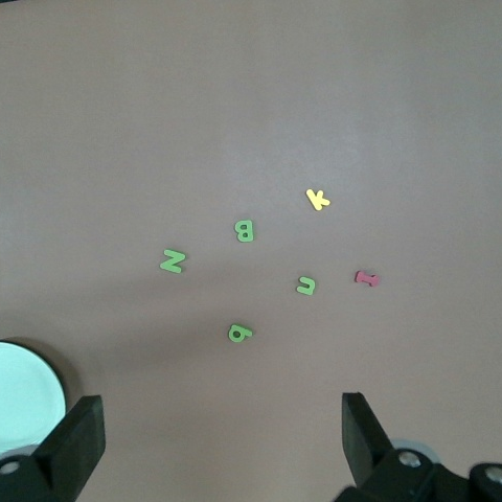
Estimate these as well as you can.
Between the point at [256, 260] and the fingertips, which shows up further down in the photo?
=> the fingertips
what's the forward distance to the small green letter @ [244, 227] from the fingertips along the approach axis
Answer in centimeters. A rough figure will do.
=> 44 cm
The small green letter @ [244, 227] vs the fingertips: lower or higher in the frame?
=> higher
